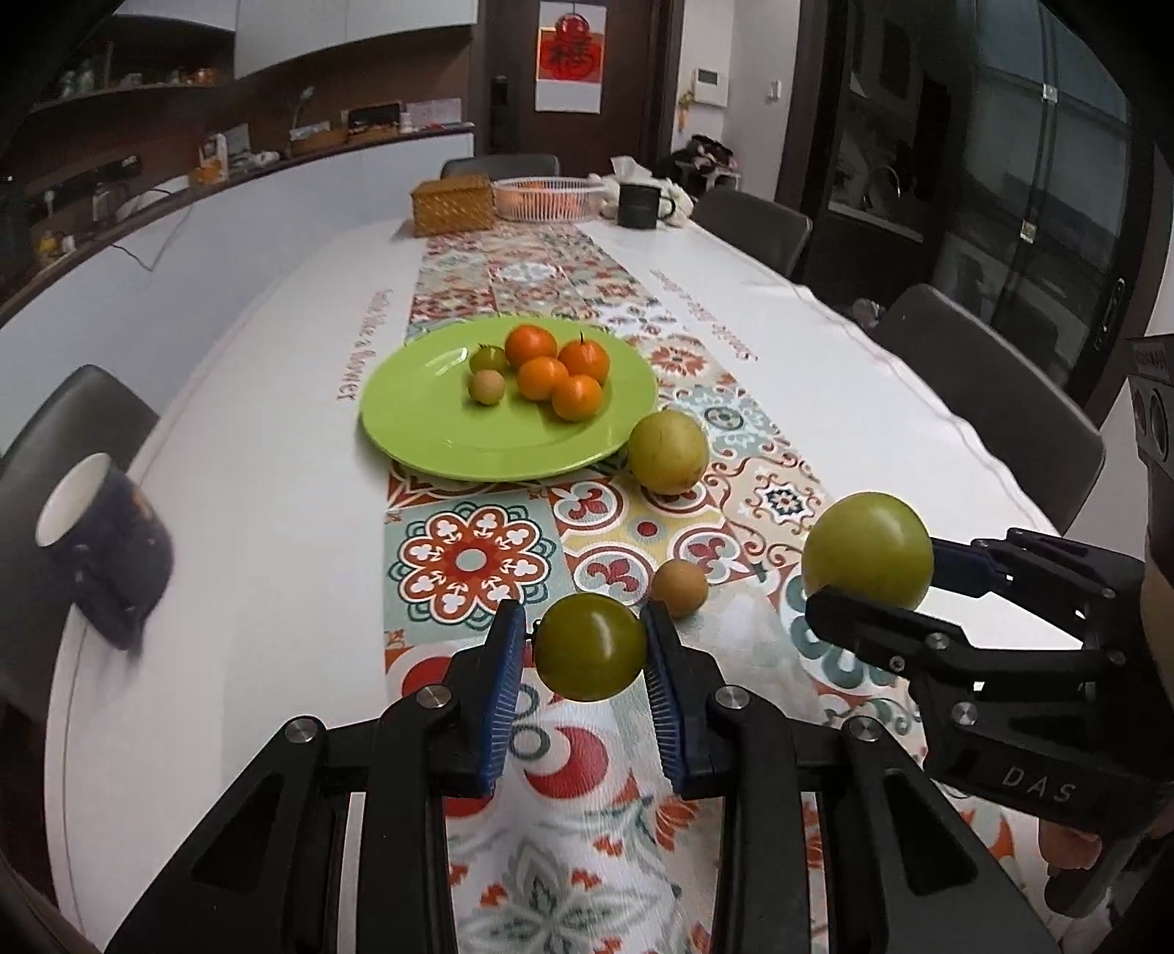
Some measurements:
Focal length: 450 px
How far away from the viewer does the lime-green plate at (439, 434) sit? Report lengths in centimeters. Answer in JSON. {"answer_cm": 29.7}
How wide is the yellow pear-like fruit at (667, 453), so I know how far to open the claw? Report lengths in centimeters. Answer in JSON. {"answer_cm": 4.8}
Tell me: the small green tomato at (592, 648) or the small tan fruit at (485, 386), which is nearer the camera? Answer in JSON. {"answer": "small green tomato"}
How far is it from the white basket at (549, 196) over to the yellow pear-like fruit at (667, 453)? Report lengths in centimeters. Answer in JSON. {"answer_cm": 76.8}
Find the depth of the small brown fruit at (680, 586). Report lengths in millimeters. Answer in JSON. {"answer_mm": 203}
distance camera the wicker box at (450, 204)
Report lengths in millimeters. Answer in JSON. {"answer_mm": 696}
